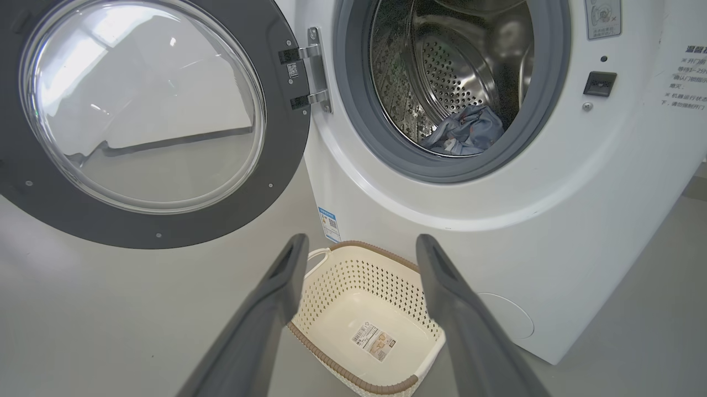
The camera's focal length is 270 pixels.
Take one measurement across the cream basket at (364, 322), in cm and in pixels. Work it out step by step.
Physical size ≈ 22.2 cm
Edge pixels: (337, 377), (397, 256)
Size in the image = √((397 - 337)² + (377 - 256)²) = 135 px
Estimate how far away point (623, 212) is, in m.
0.251
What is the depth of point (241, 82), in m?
0.386
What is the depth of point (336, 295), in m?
0.586
